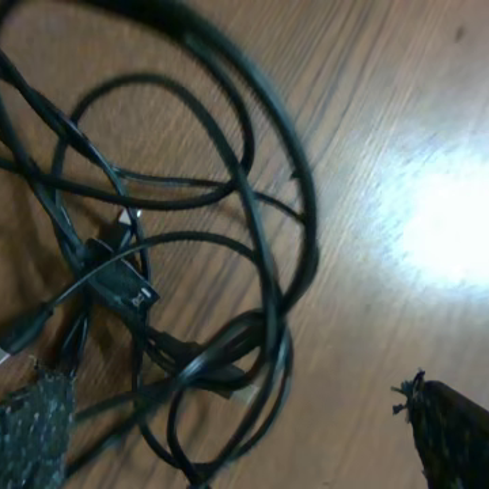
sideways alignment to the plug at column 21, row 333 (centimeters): left 9.0
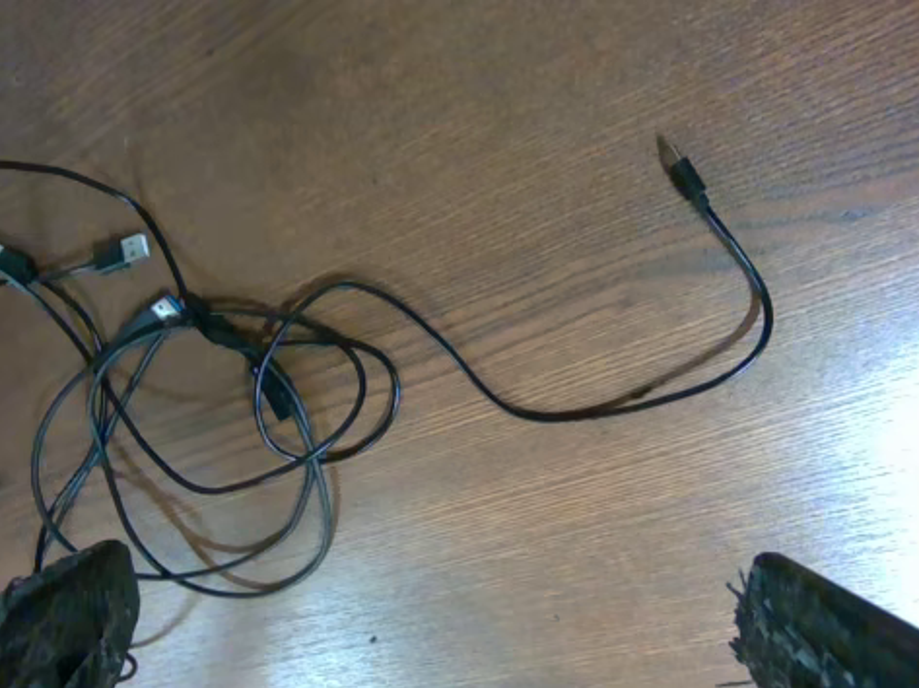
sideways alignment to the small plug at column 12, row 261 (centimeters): left 24.5
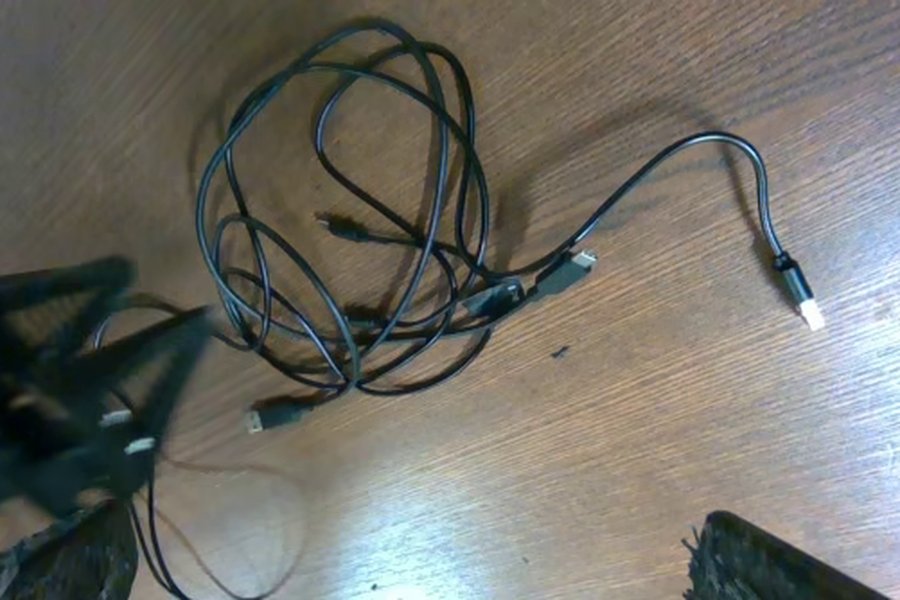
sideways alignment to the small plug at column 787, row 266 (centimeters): right 15.0
